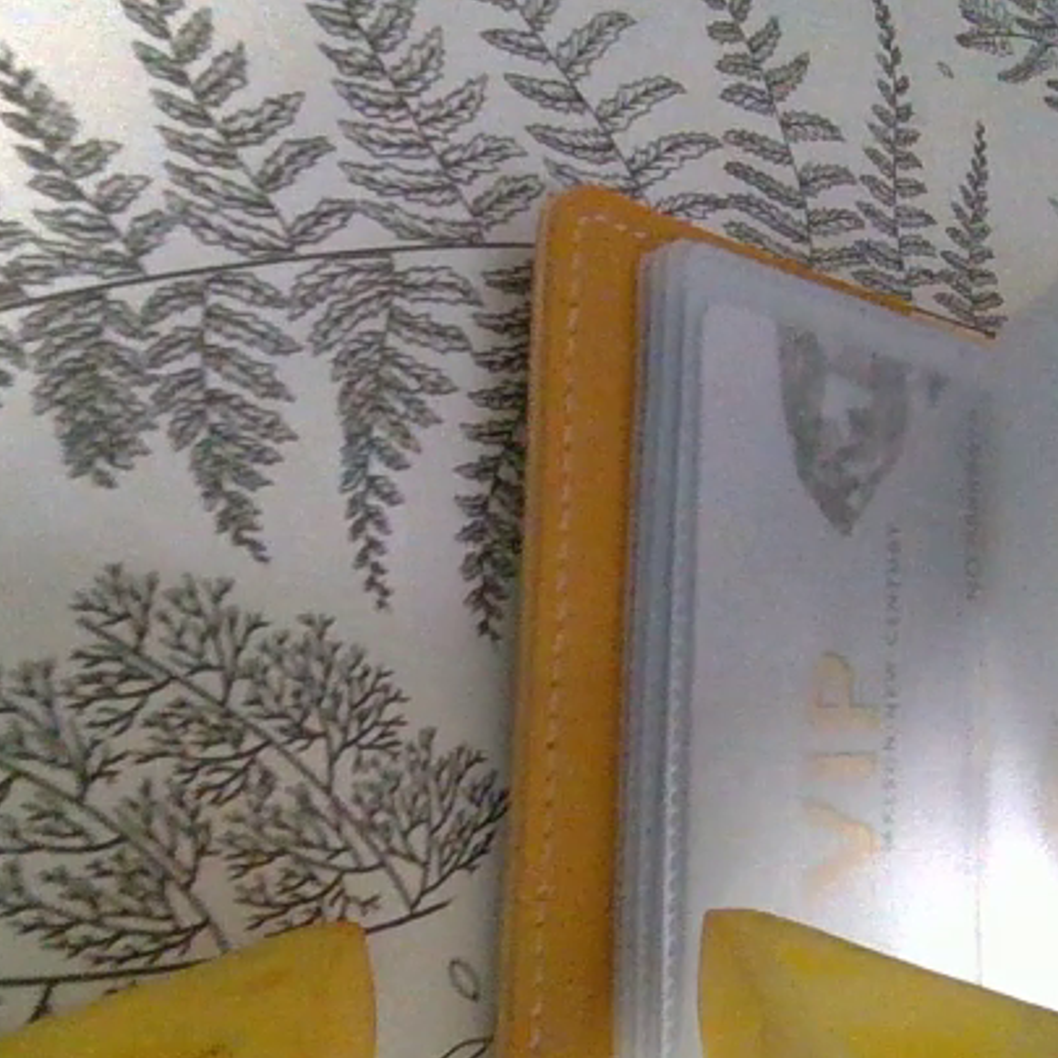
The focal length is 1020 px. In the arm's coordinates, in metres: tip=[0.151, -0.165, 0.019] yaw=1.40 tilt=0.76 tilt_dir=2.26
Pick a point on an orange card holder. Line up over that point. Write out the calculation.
Orange card holder: pixel (570, 672)
Where the gripper would land: (506, 956)
Offset right in the picture ≈ 0.006 m
Offset up in the picture ≈ 0.027 m
Picture right, in the arm's axes = (cos(yaw), sin(yaw)) = (cos(1.40), sin(1.40)) = (0.170, 0.985)
Picture up, in the arm's axes = (-sin(yaw), cos(yaw)) = (-0.985, 0.170)
Move = offset right × picture right + offset up × picture up = 0.006 × (0.170, 0.985) + 0.027 × (-0.985, 0.170) = (-0.026, 0.011) m
New position = tip + move = (0.151, -0.165) + (-0.026, 0.011) = (0.125, -0.154) m
Length of the move = √((-0.026)² + 0.011²) = 0.028 m
Lined up before moving (within 0.02 m)? 0.028 ≥ 0.02, so no
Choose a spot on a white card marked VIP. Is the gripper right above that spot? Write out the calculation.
White card marked VIP: pixel (845, 620)
Where the gripper would land: (506, 956)
Offset right in the picture ≈ 0.041 m
Offset up in the picture ≈ 0.032 m
Picture right, in the arm's axes = (cos(yaw), sin(yaw)) = (cos(1.40), sin(1.40)) = (0.170, 0.985)
Picture up, in the arm's axes = (-sin(yaw), cos(yaw)) = (-0.985, 0.170)
Move = offset right × picture right + offset up × picture up = 0.041 × (0.170, 0.985) + 0.032 × (-0.985, 0.170) = (-0.025, 0.046) m
New position = tip + move = (0.151, -0.165) + (-0.025, 0.046) = (0.126, -0.119) m
Length of the move = √((-0.025)² + 0.046²) = 0.052 m
Lined up (within 0.02 m)? 0.052 ≥ 0.02, so no
